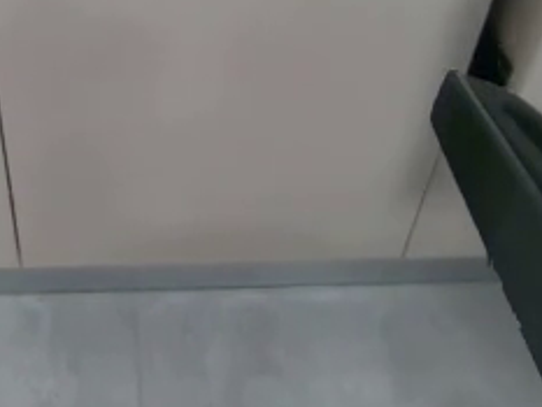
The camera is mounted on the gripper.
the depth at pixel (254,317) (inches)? 34.4 in
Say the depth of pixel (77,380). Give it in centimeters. 78.2 cm
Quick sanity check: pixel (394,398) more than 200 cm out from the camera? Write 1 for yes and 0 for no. 0
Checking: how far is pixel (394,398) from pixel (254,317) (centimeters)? 16.3 cm
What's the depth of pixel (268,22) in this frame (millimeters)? 593 mm
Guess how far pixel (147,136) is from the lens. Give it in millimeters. 651 mm
